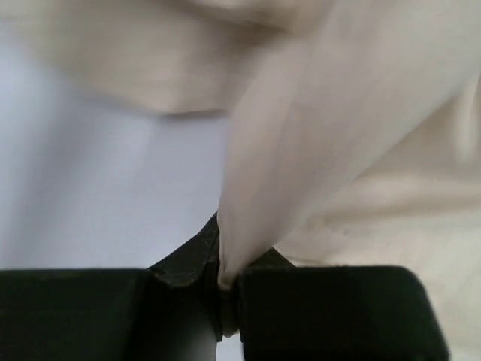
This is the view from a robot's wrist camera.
What lateral offset do the fingertips have to make up to be aligned with the cloth located at (x=353, y=167)? Round it. Answer: right by 7 cm
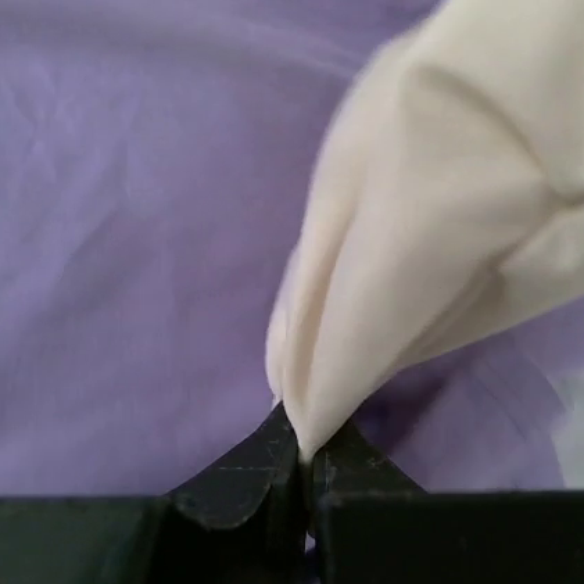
What lateral offset do the fingertips have to make up to be aligned with the cloth located at (x=100, y=160)? Round it. Answer: left by 8 cm
